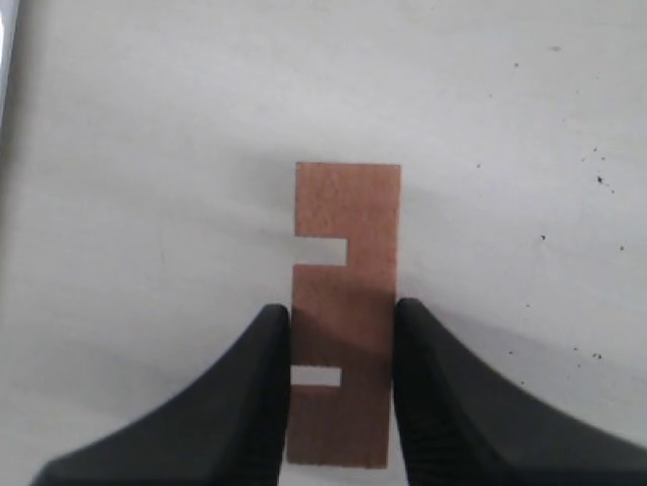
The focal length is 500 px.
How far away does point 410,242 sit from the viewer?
0.17 metres

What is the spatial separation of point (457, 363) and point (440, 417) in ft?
0.04

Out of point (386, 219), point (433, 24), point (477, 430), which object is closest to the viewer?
point (477, 430)

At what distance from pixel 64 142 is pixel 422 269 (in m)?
0.12

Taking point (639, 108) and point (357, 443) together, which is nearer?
point (357, 443)

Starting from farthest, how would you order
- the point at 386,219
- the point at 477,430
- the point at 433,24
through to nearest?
1. the point at 433,24
2. the point at 386,219
3. the point at 477,430

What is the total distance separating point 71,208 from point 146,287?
3.5 cm

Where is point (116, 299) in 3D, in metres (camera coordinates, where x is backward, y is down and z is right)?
(-0.169, 0.026, -0.069)

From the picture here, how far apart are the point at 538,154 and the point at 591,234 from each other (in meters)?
0.03

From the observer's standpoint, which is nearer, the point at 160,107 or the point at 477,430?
the point at 477,430

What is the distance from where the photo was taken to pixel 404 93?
0.16 metres

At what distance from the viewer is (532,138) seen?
0.527 ft

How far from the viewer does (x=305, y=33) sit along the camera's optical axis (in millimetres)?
158

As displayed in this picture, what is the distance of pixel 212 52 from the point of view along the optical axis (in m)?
0.16

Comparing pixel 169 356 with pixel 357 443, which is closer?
pixel 357 443

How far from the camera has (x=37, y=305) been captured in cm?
17.0

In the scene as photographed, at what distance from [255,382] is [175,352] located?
10.1 cm

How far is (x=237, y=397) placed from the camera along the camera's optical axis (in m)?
0.07

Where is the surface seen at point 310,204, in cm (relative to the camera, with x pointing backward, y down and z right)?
(-11.5, -0.4, -0.3)

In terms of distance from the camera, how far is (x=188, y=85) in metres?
0.16

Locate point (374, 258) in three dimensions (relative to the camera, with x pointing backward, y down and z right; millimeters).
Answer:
(-114, 8, 12)

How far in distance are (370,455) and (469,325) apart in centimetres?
6.7

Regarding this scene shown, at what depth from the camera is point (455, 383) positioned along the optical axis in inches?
3.09
